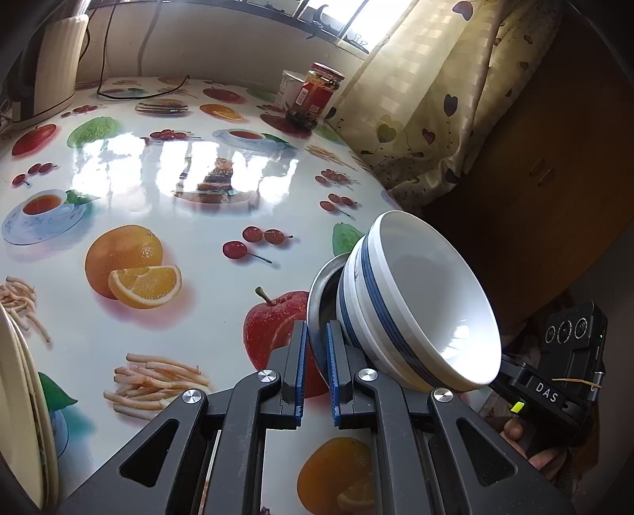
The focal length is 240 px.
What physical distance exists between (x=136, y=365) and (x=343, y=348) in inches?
4.73

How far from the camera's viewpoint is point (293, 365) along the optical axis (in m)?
0.085

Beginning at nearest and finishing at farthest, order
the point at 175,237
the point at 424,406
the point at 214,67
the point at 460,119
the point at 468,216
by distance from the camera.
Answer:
1. the point at 424,406
2. the point at 175,237
3. the point at 214,67
4. the point at 460,119
5. the point at 468,216

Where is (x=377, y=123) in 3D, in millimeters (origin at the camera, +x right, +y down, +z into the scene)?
(155, -356, 520)

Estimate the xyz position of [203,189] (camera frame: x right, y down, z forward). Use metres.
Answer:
(-0.109, -0.075, 0.211)

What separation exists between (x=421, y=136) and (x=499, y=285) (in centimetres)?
65.4

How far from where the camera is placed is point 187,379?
11.9cm

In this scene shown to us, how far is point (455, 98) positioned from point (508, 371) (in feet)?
2.070

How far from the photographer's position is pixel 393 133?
1.691 ft

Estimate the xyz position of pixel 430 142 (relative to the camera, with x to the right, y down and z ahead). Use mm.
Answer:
(343, -366, 599)

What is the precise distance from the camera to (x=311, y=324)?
12.0cm

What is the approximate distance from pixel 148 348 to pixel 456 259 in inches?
8.60

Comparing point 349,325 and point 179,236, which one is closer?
point 349,325

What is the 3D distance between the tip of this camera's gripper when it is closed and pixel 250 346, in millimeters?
51

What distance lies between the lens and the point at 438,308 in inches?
6.31

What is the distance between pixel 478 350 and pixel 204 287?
7.54 inches

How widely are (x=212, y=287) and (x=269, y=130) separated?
30.9 cm

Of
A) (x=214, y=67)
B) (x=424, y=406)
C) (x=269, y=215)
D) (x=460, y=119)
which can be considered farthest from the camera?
(x=460, y=119)

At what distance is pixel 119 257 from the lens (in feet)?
0.440

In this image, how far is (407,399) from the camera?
6.8cm

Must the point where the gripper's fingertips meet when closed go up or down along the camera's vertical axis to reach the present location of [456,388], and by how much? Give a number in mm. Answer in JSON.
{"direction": "down", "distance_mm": 21}

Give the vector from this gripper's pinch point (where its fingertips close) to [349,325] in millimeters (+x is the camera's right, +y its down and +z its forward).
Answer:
(15, -9, -26)

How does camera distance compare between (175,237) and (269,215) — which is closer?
(175,237)

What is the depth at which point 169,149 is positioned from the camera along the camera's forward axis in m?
0.219

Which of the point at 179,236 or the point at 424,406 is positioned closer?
the point at 424,406

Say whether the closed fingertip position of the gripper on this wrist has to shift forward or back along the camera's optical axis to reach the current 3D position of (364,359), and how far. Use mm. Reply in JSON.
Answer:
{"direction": "back", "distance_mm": 41}

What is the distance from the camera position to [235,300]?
6.52 inches
